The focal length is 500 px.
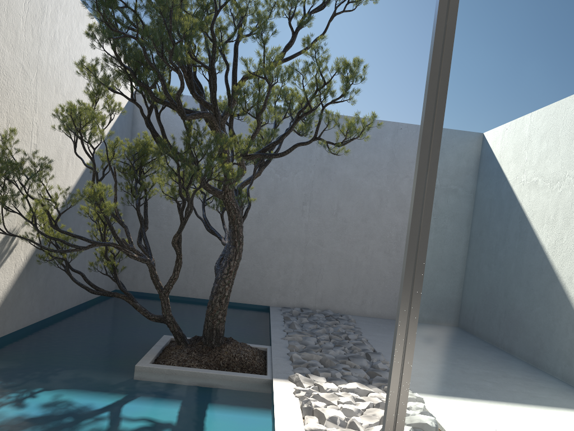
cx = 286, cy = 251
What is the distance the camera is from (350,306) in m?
7.00

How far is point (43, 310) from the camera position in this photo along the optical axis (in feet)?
15.1

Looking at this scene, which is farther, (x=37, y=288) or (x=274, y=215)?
(x=274, y=215)

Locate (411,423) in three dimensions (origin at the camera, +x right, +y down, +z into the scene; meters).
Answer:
(0.27, 0.38, 1.08)

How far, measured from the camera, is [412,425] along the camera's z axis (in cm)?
108

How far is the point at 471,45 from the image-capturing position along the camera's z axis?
1.05 m

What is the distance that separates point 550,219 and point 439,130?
31cm

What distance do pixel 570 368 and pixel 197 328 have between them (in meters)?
4.48

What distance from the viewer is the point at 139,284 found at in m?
6.87

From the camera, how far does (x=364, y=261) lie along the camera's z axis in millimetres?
6983

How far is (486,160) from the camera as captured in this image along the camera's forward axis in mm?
1062

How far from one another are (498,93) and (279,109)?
336 centimetres

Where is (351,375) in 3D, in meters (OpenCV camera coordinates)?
(0.51, 0.98, 3.93)

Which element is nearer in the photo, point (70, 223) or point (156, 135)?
point (156, 135)

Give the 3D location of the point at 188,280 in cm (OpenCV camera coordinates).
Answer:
(-138, 41, 689)

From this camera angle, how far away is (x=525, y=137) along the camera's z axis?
1062 millimetres

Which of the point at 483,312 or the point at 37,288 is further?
the point at 37,288

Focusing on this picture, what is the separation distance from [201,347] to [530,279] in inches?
125

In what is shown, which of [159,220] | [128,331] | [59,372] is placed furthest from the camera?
[159,220]

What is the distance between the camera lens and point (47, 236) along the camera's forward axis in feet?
10.6

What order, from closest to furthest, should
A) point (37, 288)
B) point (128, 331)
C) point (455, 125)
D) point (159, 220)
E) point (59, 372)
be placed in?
point (455, 125), point (59, 372), point (37, 288), point (128, 331), point (159, 220)

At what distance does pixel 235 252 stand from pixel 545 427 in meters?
3.06

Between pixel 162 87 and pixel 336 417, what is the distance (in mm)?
2239
